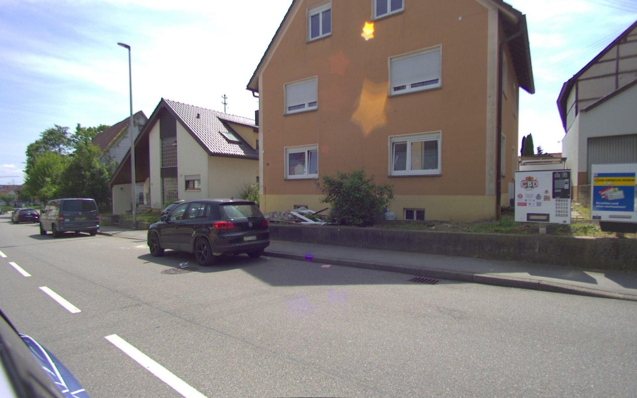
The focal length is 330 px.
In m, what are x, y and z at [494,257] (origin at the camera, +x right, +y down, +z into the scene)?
(3.92, 1.26, 7.16)

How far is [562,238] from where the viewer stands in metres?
6.43

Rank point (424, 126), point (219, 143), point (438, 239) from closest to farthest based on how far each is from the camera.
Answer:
point (438, 239) → point (424, 126) → point (219, 143)

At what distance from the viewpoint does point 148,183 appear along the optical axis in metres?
29.4

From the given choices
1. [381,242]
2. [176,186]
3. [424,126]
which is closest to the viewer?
[381,242]

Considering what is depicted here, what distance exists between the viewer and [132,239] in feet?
50.6

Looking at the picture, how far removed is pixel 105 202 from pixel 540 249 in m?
35.5

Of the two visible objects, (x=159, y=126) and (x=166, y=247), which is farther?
(x=159, y=126)

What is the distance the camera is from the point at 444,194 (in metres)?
10.9

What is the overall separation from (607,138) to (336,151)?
11988 millimetres

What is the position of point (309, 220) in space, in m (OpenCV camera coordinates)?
(-0.14, 0.78, 11.82)

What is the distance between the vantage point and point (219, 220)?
25.6 ft

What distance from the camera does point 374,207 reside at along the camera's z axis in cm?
1050

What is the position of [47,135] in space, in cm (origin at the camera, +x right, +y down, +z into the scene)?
(-5567, -1271, 6920)

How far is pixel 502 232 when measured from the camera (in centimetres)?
760

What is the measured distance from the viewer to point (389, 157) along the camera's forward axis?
473 inches

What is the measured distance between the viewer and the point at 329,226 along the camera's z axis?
1122 centimetres

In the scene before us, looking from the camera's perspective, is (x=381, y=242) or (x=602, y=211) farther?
(x=381, y=242)

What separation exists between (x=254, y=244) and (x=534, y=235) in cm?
612

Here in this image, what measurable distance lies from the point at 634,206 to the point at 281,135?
11.9m

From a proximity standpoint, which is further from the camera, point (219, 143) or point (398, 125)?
point (219, 143)

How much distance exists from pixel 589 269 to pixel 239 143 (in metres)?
20.5

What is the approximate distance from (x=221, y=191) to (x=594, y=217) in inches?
744
